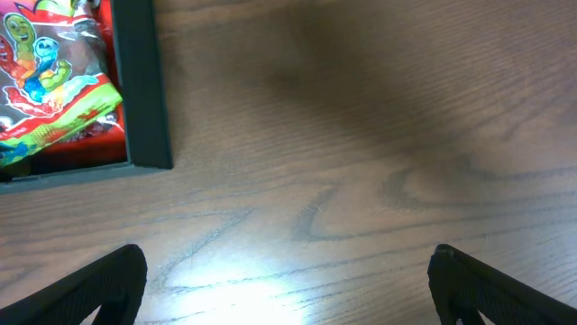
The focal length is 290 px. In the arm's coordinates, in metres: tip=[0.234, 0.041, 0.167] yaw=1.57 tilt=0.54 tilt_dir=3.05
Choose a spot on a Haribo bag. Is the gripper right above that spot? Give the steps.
Haribo bag: at (59, 93)
Where the gripper would land: (276, 219)
Offset right in the image ≈ -0.140 m
Offset up in the image ≈ 0.087 m
Image right, in the arm's axes = (cos(yaw), sin(yaw)) = (cos(1.57), sin(1.57)) = (0.001, 1.000)
Image up, in the arm's axes = (-sin(yaw), cos(yaw)) = (-1.000, 0.001)
Move = offset right · image right + offset up · image up = -0.140 · (0.001, 1.000) + 0.087 · (-1.000, 0.001) = (-0.087, -0.140) m
Goal = tip + move = (0.234, 0.041) + (-0.087, -0.140) = (0.147, -0.099) m
Distance to move = √((-0.087)² + (-0.140)²) = 0.165 m
Lined up (within 0.02 m)? 0.165 ≥ 0.02, so no
